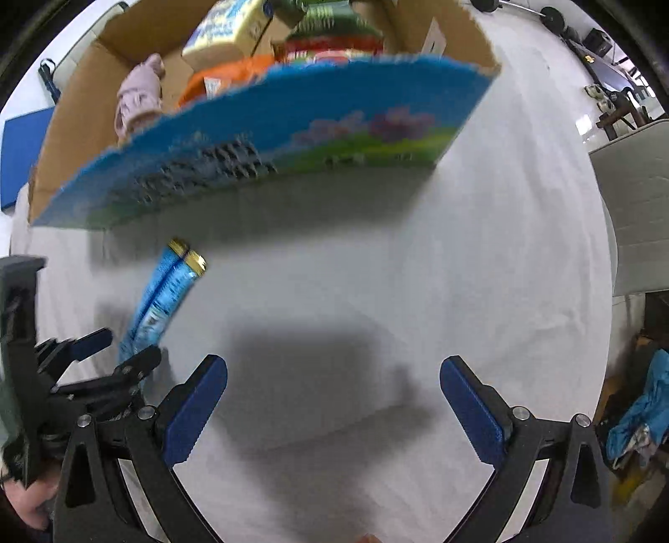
(1) What's the distance to pixel column 532, row 284 from the camera position?
Solution: roughly 150 mm
(2) Pixel column 322, row 77 or the cardboard box at column 259, row 138: which one is farther away from the camera? Don't guess: give 'absent' if it isn't shown.
Solution: the cardboard box at column 259, row 138
(3) Which object, pixel column 172, row 392 or pixel column 322, row 130, has more distance to the camera?
Solution: pixel column 322, row 130
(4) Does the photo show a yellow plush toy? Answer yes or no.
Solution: no
(5) Let me know the depth of the orange packet. Don't guess: give 'absent' if it isn't shown.
Solution: roughly 121 mm
